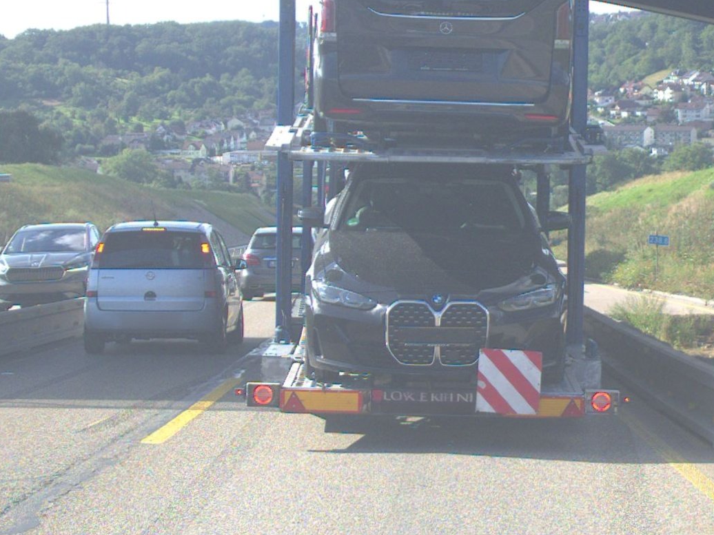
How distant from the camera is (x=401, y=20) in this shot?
635 inches

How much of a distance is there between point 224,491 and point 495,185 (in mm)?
4745

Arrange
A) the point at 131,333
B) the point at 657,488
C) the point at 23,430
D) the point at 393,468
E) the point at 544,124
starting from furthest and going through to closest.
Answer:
the point at 131,333, the point at 23,430, the point at 544,124, the point at 393,468, the point at 657,488

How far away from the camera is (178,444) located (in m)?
16.5

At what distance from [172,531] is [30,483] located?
6.92 ft

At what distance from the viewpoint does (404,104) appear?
16185 mm

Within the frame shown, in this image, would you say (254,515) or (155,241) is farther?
(155,241)

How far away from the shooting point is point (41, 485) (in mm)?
13706

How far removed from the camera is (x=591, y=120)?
54.8 ft

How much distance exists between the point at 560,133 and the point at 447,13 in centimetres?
145

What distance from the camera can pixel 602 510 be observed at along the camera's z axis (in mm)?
12713

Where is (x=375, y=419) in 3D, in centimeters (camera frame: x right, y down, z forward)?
(13, 101, 1580)

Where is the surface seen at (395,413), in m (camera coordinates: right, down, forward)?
(0.26, 0.97, 15.81)

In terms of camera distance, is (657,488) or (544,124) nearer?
(657,488)

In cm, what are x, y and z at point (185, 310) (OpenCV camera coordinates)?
(-197, 49, 2714)

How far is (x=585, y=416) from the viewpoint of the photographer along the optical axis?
1579 centimetres

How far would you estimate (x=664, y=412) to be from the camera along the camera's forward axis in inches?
765

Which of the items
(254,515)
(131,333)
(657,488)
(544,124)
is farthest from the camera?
(131,333)

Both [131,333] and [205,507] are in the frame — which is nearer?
[205,507]

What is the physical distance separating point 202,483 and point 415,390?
110 inches

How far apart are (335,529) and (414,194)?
4598 mm

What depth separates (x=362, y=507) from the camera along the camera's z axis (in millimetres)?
12923

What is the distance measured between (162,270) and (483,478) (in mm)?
13148
